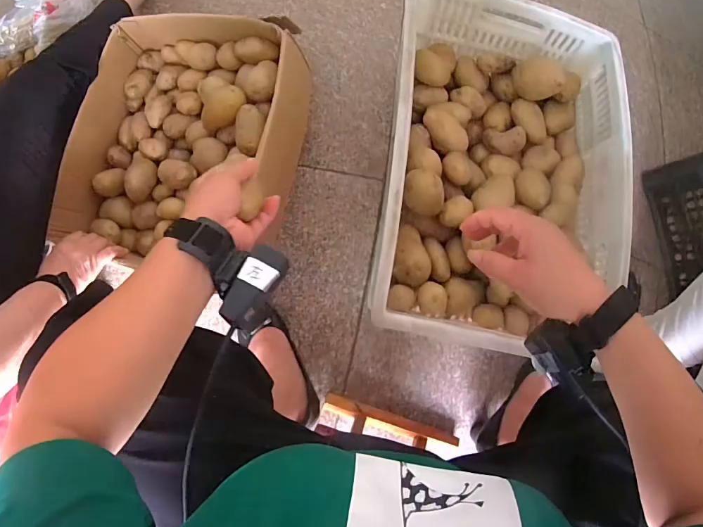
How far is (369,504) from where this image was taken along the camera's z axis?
24.3 cm

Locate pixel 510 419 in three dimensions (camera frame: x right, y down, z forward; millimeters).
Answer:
(261, 229, 621)

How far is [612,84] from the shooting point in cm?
48.9

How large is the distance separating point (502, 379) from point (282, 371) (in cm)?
40.3

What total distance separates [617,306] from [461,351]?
1.478ft

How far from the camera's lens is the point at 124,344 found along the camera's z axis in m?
0.27

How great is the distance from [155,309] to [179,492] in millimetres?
166

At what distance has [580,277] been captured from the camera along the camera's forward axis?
315 mm

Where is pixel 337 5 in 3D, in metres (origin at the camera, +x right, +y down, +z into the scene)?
(0.004, -0.515, 0.752)

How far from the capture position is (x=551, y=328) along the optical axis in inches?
12.88

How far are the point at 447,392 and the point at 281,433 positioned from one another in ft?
1.17

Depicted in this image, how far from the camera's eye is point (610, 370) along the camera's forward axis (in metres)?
0.29

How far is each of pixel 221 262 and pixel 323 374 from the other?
0.42 meters

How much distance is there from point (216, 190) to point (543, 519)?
0.37m

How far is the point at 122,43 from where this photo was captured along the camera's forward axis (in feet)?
1.95

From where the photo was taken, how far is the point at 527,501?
0.26m

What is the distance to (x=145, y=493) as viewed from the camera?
0.29 meters

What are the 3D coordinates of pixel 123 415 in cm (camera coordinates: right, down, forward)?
(-16.6, 11.0, 27.3)
